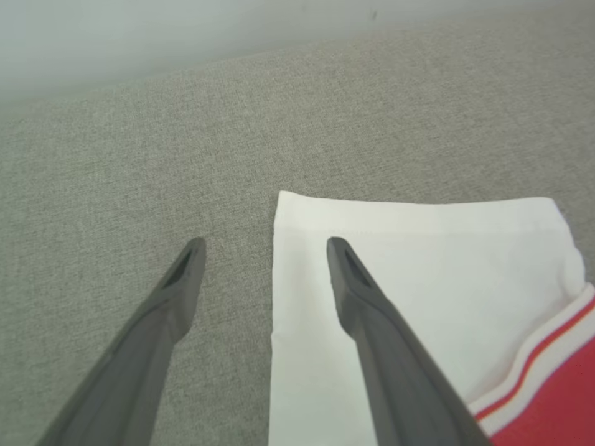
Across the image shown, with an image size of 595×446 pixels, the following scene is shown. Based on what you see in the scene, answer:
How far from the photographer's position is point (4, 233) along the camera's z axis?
12.8 cm

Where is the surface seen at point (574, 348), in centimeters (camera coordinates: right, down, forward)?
(10.9, 5.0, 12.8)

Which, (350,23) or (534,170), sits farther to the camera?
(350,23)

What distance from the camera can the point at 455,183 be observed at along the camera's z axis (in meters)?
0.151

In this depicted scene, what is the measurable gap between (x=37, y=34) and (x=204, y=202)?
244 millimetres

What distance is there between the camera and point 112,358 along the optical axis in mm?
59

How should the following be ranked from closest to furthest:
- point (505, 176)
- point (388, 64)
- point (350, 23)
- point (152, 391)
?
1. point (152, 391)
2. point (505, 176)
3. point (388, 64)
4. point (350, 23)

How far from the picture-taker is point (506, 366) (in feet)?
0.406

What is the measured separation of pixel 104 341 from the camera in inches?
4.54

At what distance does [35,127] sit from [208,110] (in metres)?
0.103

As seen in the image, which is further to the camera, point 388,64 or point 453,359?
point 388,64

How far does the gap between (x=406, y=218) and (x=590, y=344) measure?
8.6 cm

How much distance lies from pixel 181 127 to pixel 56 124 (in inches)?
3.02

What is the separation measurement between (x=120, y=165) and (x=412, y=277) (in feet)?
0.489

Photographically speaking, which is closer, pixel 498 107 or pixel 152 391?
pixel 152 391

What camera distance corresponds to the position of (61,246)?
0.127 meters

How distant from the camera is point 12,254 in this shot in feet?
0.410

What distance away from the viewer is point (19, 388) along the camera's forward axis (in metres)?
0.107

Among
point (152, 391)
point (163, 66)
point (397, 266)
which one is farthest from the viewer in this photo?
point (163, 66)

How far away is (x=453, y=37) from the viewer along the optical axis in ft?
0.652

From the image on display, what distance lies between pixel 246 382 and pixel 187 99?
0.150 metres

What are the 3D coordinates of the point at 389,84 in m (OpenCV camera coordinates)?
(0.052, -0.080, 0.177)

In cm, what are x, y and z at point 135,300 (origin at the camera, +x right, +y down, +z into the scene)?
(-6.8, 3.3, 12.2)
